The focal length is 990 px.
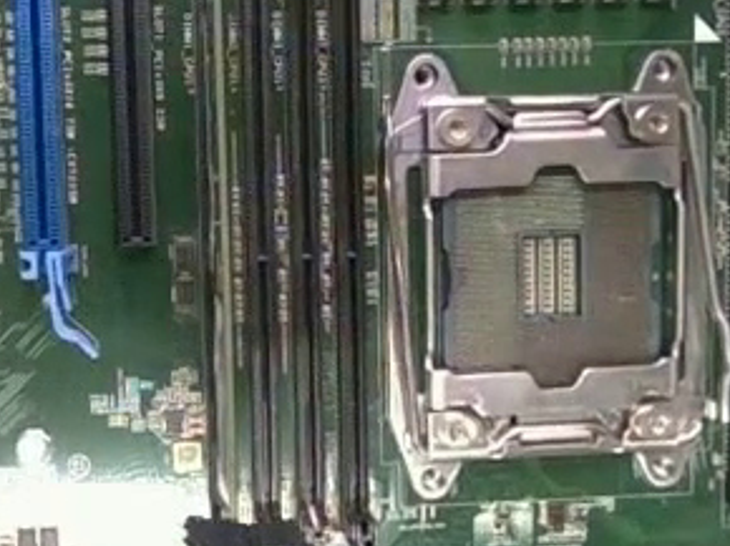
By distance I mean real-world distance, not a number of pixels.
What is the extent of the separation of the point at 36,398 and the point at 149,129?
0.07 metres

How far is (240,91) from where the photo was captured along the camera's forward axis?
224 millimetres

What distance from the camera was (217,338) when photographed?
228 mm

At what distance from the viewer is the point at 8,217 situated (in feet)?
0.71

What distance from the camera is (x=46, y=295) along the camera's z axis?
0.21m

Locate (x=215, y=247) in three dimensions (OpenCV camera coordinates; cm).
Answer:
(-3.4, -0.6, 22.1)

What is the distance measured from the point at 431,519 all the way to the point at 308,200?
8.2cm

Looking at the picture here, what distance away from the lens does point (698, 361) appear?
0.25m

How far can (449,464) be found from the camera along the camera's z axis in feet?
0.79

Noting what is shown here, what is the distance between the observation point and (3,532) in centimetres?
22.3

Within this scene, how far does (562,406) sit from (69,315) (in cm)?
11.6

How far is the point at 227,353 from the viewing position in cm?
22.8

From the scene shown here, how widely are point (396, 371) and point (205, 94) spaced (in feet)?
0.26

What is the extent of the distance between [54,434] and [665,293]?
0.15m

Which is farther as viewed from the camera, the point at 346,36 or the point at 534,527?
the point at 534,527

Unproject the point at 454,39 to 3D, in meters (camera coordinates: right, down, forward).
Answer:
(0.020, -0.054, 0.234)

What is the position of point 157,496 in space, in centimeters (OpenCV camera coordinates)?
(-4.9, 5.3, 22.9)

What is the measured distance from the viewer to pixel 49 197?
0.21 meters

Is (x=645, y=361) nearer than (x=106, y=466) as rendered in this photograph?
No

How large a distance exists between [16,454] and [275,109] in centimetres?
10.0
